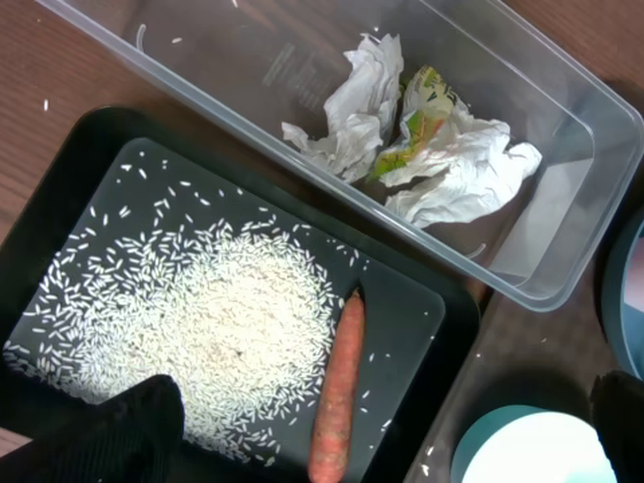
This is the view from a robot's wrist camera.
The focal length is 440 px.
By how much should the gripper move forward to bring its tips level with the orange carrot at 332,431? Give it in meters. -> 0.129 m.
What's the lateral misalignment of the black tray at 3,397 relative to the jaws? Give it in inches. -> 8.9 in left.
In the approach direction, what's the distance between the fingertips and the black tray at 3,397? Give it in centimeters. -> 11.8 cm.
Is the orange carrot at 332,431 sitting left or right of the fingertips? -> Left.
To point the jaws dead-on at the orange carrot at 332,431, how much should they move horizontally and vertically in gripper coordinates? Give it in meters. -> 0.033 m left, then 0.163 m down.
